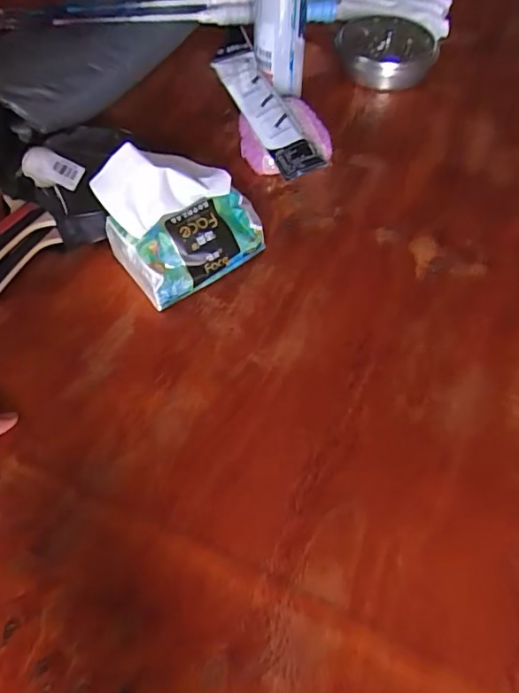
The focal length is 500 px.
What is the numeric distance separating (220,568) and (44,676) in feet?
0.44

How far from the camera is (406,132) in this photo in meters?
0.66

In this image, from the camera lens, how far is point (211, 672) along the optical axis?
344mm

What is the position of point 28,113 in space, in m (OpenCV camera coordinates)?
(-0.275, -0.277, 0.600)

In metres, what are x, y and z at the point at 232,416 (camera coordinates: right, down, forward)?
(-0.024, 0.061, 0.440)

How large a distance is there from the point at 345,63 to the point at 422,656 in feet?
2.50

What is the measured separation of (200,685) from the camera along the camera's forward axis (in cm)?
33.9

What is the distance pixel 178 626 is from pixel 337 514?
5.61 inches

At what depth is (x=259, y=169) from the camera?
61.6 cm

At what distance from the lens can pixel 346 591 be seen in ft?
1.22

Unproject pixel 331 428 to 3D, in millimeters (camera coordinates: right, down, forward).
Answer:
(63, 71, 439)

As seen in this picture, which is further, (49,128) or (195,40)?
(195,40)

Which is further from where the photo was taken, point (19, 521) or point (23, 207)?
point (23, 207)

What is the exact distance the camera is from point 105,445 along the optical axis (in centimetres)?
43.1

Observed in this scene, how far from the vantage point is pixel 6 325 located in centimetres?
49.0

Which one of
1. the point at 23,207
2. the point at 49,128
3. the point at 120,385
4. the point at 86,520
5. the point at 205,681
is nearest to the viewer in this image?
the point at 205,681

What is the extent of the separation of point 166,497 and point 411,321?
0.941 ft

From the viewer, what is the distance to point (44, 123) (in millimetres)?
610

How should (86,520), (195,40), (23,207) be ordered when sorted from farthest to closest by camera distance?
(195,40), (23,207), (86,520)

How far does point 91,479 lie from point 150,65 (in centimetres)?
63.0

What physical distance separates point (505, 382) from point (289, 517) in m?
0.24

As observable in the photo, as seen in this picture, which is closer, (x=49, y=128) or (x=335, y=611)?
(x=335, y=611)

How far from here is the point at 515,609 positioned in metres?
0.36
